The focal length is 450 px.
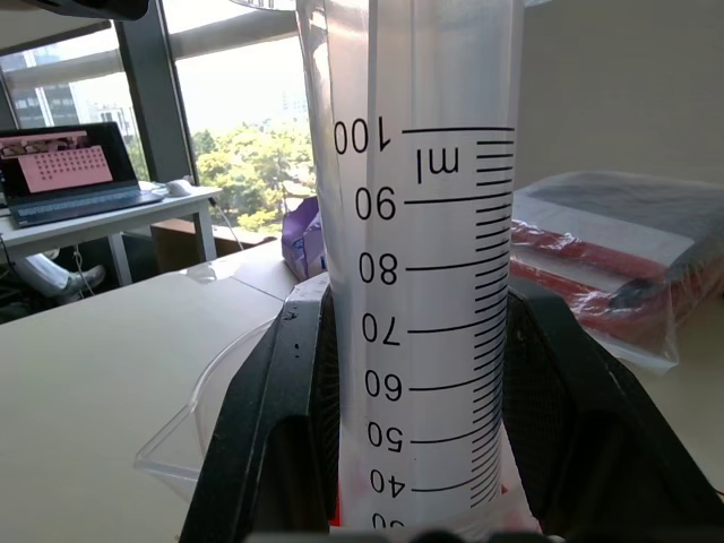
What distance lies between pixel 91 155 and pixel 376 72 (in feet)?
4.298

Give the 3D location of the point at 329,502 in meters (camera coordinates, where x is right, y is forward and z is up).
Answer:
(-0.004, 0.068, -0.035)

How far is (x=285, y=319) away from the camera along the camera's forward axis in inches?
3.08

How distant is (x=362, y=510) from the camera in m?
0.088

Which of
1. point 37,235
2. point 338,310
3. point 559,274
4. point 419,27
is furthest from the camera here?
point 37,235

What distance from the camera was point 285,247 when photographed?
51.8 cm

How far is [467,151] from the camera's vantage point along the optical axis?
2.61 inches

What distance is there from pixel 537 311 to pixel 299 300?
0.042 m

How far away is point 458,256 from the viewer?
0.231 ft

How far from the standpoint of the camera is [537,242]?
1.218 ft

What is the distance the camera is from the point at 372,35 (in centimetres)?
6.4

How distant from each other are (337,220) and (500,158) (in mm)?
28

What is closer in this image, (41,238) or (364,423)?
(364,423)

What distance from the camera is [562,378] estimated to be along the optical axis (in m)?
0.062

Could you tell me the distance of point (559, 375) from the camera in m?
0.063

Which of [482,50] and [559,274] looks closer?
[482,50]

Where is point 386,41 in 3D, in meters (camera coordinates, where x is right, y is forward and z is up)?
(0.005, 0.063, 0.033)

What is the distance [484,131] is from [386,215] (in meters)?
0.019

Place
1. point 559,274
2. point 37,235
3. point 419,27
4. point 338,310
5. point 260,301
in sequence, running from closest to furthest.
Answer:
point 419,27 < point 338,310 < point 559,274 < point 260,301 < point 37,235

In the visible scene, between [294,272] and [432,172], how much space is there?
0.449 metres

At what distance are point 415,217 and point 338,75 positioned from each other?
0.025 metres

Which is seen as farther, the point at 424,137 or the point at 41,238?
the point at 41,238

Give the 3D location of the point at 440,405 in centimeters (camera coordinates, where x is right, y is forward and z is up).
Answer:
(1.5, 7.8, -2.3)
